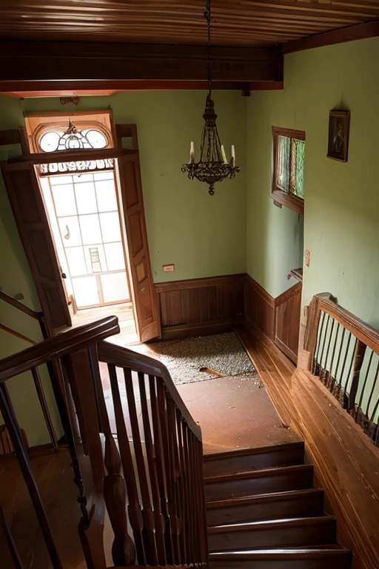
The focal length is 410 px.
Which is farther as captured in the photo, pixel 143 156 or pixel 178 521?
pixel 143 156

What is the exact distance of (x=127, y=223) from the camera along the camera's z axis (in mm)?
5340

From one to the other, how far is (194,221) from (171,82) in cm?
187

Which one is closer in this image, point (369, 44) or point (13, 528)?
point (13, 528)

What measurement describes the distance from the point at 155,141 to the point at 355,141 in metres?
2.86

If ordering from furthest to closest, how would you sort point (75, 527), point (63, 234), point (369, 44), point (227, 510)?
point (63, 234)
point (227, 510)
point (369, 44)
point (75, 527)

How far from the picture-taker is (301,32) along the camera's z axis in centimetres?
320

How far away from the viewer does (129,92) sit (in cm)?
493

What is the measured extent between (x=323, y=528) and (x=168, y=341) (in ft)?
11.2

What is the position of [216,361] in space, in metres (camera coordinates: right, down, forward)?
(0.36, 1.03, 5.45)

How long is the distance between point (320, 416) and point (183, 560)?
1957 millimetres

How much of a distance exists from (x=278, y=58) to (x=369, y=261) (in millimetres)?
2280

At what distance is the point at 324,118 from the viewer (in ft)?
11.3

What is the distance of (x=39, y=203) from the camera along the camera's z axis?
187 inches

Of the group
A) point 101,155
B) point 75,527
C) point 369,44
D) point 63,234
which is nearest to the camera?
point 75,527

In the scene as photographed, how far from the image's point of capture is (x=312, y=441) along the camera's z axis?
351 cm

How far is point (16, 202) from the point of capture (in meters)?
4.70

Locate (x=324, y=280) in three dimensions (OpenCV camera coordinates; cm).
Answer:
(122, -4, 370)

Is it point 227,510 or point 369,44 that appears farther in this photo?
point 227,510

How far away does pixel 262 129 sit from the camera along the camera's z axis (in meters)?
4.93

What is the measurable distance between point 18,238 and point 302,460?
3.90 m

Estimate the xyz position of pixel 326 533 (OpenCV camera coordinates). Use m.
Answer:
(1.01, 1.84, 3.02)

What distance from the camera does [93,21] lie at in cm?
251
